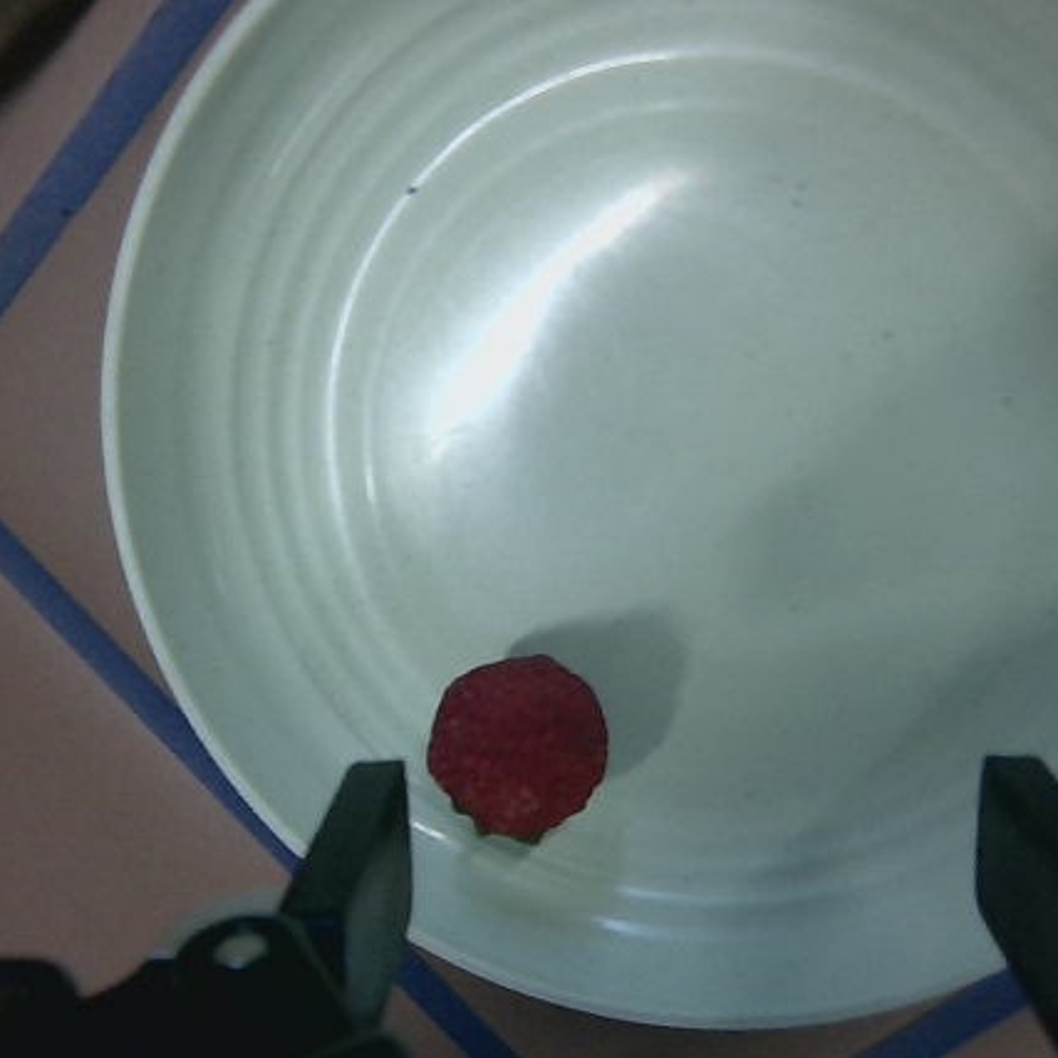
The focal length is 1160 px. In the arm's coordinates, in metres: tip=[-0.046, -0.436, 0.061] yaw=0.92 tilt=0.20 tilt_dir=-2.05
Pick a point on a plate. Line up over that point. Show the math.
Plate: pixel (823, 343)
Spot straight below the gripper: (736, 677)
Error right in the picture: about 0.014 m
Error up in the picture: about 0.060 m
Picture right, in the arm's axes = (cos(yaw), sin(yaw)) = (cos(0.92), sin(0.92)) = (0.606, 0.796)
Picture up, in the arm's axes = (-sin(yaw), cos(yaw)) = (-0.796, 0.606)
Move = error right * picture right + error up * picture up = 0.014 * (0.606, 0.796) + 0.060 * (-0.796, 0.606) = (-0.039, 0.048) m
Goal = tip + move = (-0.046, -0.436) + (-0.039, 0.048) = (-0.085, -0.388) m
Length of the move = sqrt((-0.039)^2 + 0.048^2) = 0.062 m
Lined up already (within 0.02 m)? 0.062 >= 0.02, so no
